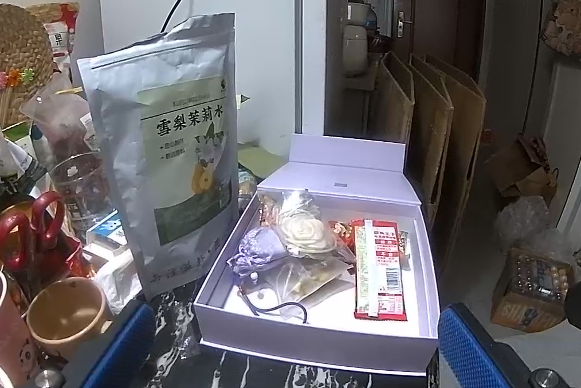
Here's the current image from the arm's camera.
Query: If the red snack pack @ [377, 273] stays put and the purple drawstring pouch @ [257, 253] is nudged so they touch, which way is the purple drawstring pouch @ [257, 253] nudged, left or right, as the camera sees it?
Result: Right
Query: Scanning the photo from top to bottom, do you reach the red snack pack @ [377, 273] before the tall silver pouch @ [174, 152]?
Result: No
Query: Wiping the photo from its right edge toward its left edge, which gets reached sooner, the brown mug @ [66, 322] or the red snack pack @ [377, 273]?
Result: The red snack pack
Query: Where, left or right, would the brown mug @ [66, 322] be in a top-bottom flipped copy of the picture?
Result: Left
